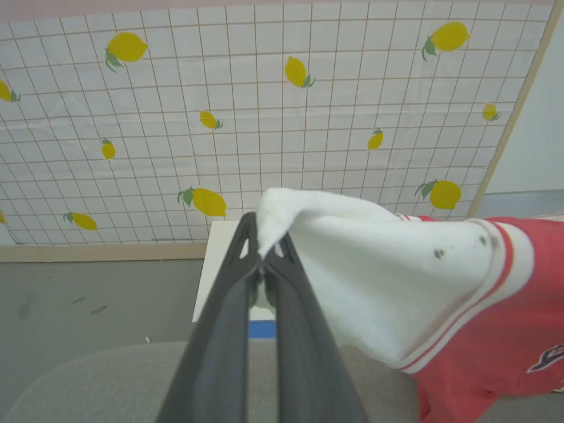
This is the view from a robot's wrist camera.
What distance is the lemon-patterned tiled wall seen at 228,118 from the camera at?
=> 58.9cm
Is the surface at 49,77 nearer to the point the photo was taken from than the surface at 157,239?
=> yes
I need the depth offset of the surface at 106,277 relative to the surface at 151,46, please.
=> 27.7cm
i need the depth for the surface at 137,359
=> 26.8cm
The surface at 9,341 — depth?
=> 61.4cm
What's the depth of the surface at 244,171 in this frame?
=> 67.0cm
